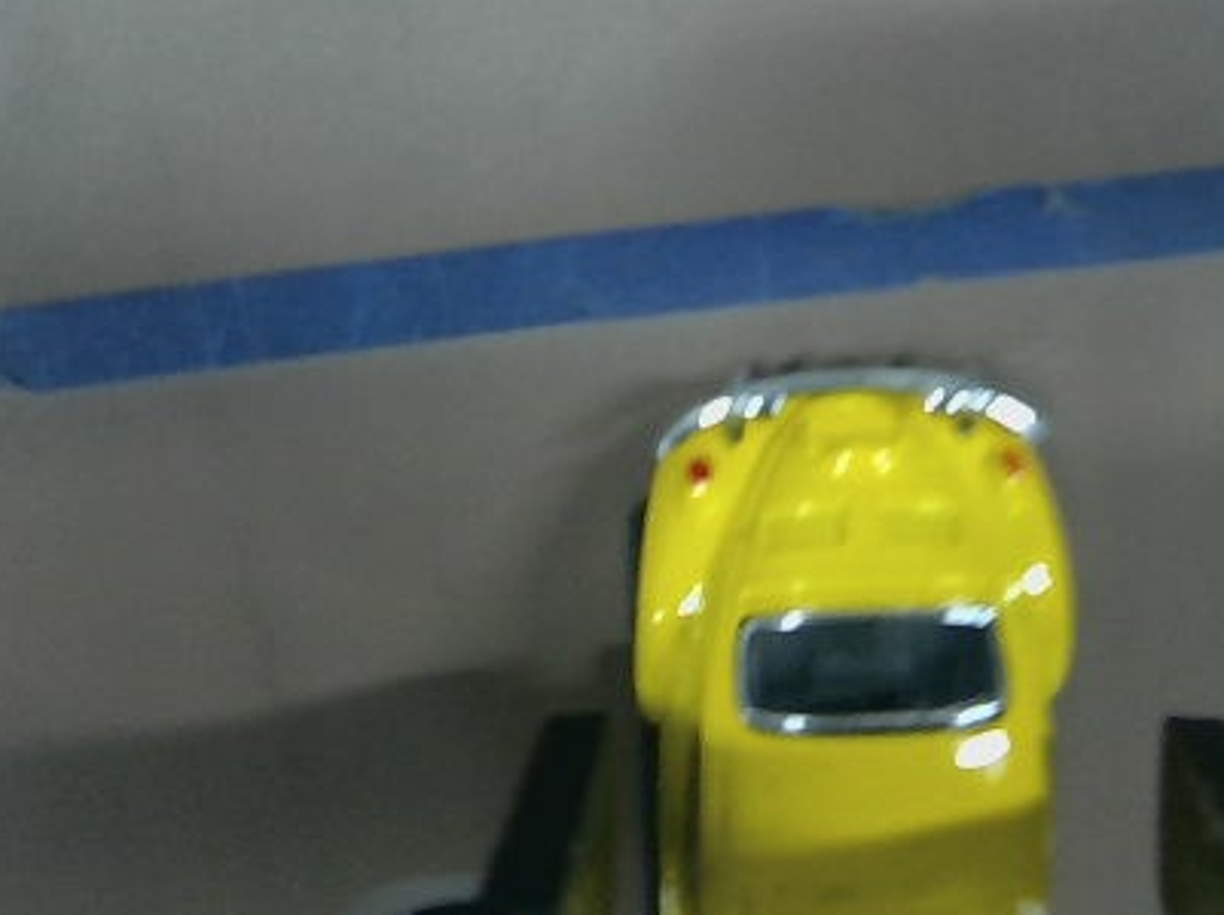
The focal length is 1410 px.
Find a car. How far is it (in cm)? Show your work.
Pixel: (856, 590)
Edges: (636, 689), (1060, 689)
Size in the image = 1060 - 636 = 424 px
Actual size ~ 4.4 cm
Distance from the camera = focal length * actual size / size in the image = 1410 * 4.4 / 424 = 14.6 cm
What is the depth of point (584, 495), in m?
0.166
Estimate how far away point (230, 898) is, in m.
0.174
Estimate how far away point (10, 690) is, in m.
0.166
